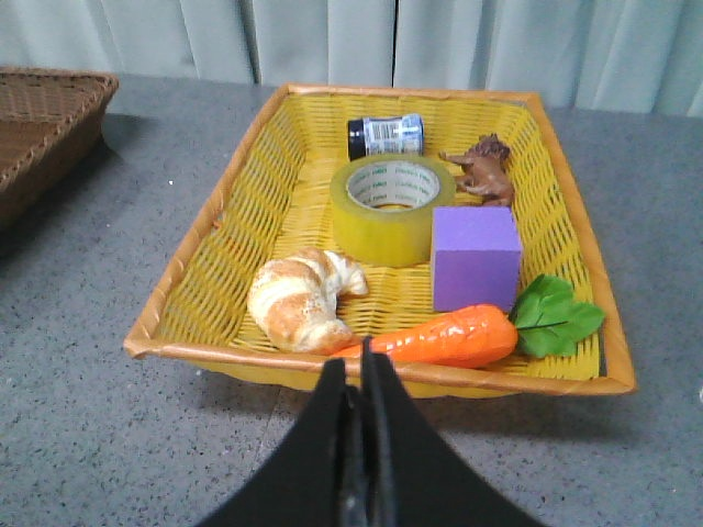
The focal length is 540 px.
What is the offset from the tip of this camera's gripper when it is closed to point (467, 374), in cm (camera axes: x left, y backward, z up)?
(-6.2, -18.1, -3.6)

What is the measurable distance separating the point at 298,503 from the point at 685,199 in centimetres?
60.2

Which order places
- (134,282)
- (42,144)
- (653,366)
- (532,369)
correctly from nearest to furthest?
(532,369), (653,366), (134,282), (42,144)

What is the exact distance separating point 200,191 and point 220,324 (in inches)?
8.73

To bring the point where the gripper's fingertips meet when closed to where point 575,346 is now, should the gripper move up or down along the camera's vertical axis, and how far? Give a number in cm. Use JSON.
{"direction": "down", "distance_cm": 2.8}

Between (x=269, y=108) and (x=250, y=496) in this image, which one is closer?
(x=250, y=496)

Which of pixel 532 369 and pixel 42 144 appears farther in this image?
pixel 42 144

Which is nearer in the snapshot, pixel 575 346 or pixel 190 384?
pixel 575 346

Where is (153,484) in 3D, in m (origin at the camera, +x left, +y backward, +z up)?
(0.118, -0.330, -0.142)

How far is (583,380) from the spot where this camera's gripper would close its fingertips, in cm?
22.7

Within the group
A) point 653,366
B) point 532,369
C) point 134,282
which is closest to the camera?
point 532,369

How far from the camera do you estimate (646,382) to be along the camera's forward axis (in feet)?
1.255

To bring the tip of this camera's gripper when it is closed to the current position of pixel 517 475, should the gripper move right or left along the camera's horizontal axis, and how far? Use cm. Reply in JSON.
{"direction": "right", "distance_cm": 10.0}

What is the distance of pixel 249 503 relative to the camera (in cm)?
6.5

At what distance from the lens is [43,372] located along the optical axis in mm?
393

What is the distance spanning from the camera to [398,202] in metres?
0.524

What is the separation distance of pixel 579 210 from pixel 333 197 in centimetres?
19.5

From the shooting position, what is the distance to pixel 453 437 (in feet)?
1.150

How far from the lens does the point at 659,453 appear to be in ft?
1.125

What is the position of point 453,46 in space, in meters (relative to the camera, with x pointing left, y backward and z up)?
(-0.133, -0.691, 0.259)

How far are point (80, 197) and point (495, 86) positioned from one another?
0.514 m

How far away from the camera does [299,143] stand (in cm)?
59.1

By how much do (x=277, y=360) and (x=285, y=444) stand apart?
225 mm

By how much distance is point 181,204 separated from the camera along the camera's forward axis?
548mm

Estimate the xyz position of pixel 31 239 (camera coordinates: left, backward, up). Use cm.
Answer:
(29.4, -50.6, 1.0)

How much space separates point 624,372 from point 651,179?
355 millimetres

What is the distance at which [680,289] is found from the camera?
45.2cm
